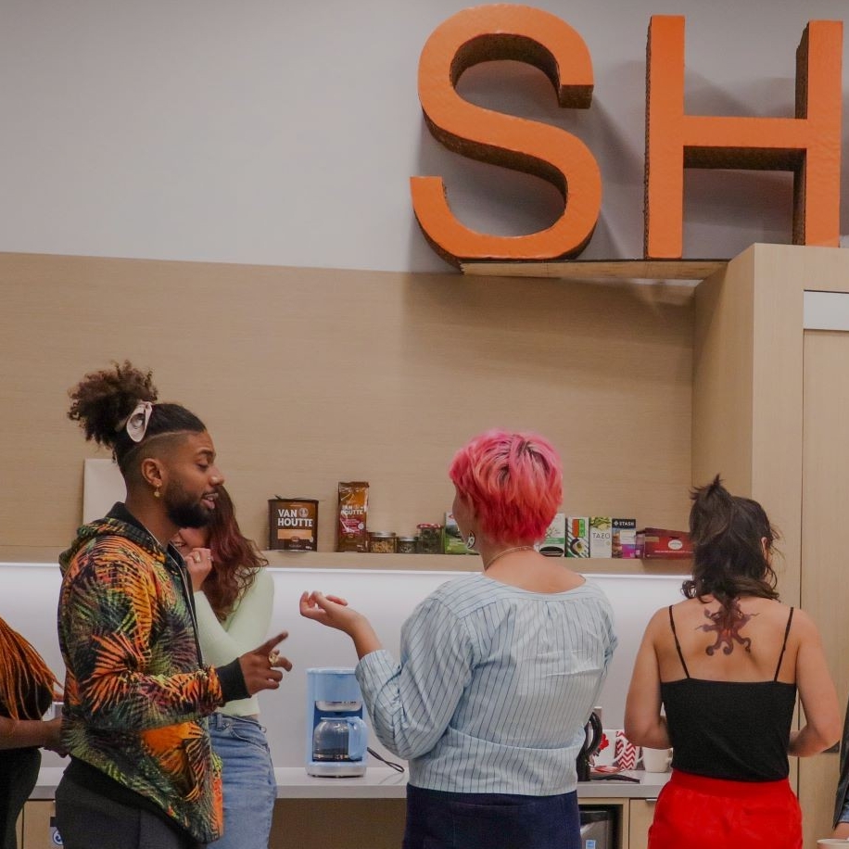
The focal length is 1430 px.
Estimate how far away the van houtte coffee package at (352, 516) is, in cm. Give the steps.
Edge pixels: (353, 481), (352, 551)
Real size ≈ 23.0 cm
Size in the image = √((353 − 352)² + (551 − 481)²) = 70 px
Distance from the camera = focal length × real size ÷ size in the image = 1430 × 23.0 ÷ 70 = 469.9 cm
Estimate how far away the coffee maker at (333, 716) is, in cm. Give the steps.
Edge pixels: (338, 668), (337, 777)
Real size ≈ 34.6 cm
Size in the image = √((338 − 337)² + (777 − 668)²) = 109 px
Distance from the camera = focal length × real size ÷ size in the image = 1430 × 34.6 ÷ 109 = 453.9 cm
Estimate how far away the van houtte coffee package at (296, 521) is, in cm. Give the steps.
Edge pixels: (293, 498), (293, 550)
Real size ≈ 16.8 cm
Size in the image = 550 − 498 = 52 px
Distance from the camera = focal length × real size ÷ size in the image = 1430 × 16.8 ÷ 52 = 462.0 cm
